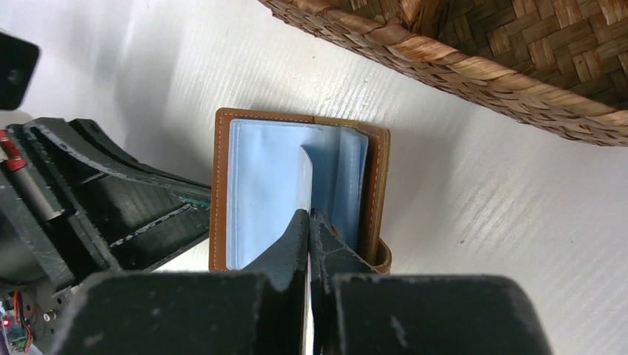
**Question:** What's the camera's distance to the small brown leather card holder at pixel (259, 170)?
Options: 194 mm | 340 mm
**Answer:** 194 mm

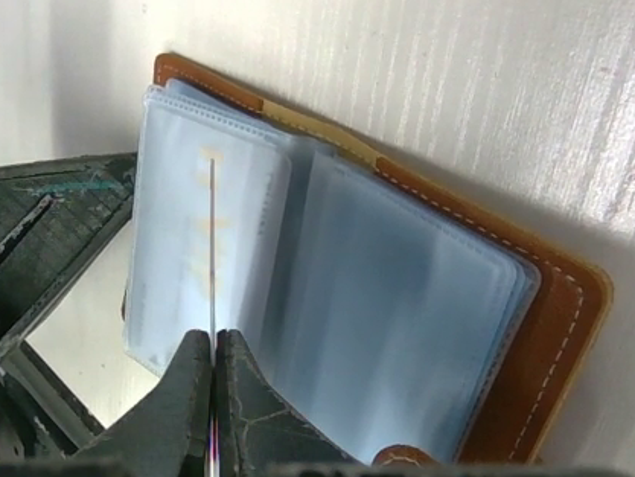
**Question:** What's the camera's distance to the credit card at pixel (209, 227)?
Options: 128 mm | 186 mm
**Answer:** 186 mm

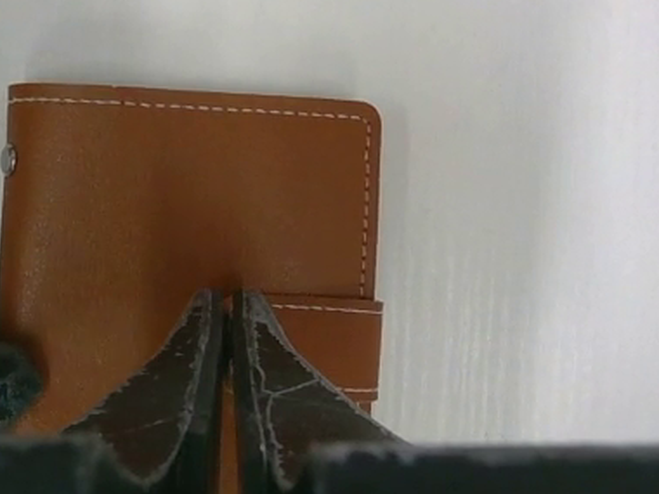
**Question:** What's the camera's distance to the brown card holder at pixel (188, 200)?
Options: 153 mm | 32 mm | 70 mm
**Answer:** 153 mm

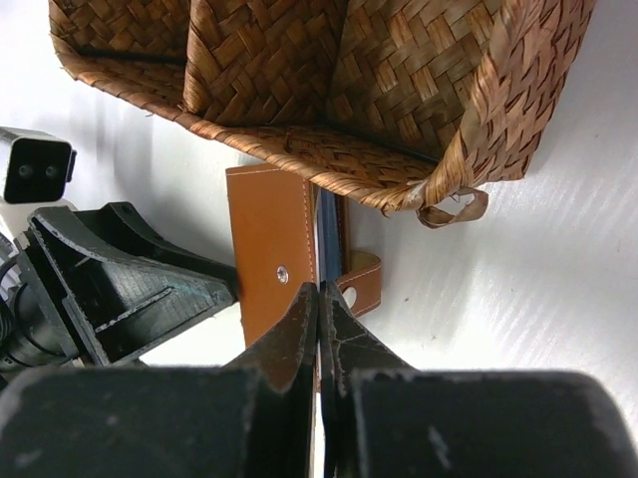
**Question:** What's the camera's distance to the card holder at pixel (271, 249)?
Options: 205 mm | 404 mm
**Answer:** 205 mm

